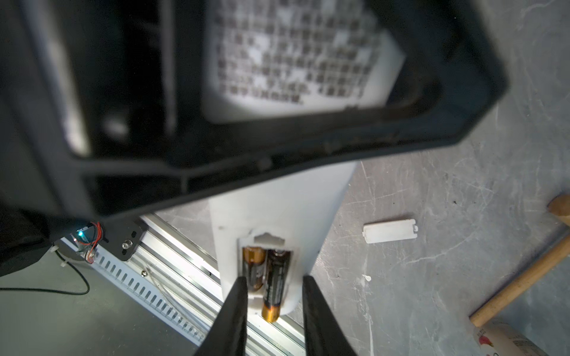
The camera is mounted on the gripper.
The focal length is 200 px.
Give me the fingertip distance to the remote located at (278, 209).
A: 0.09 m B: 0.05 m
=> B: 0.05 m
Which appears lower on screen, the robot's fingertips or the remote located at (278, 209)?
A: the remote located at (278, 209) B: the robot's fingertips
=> B: the robot's fingertips
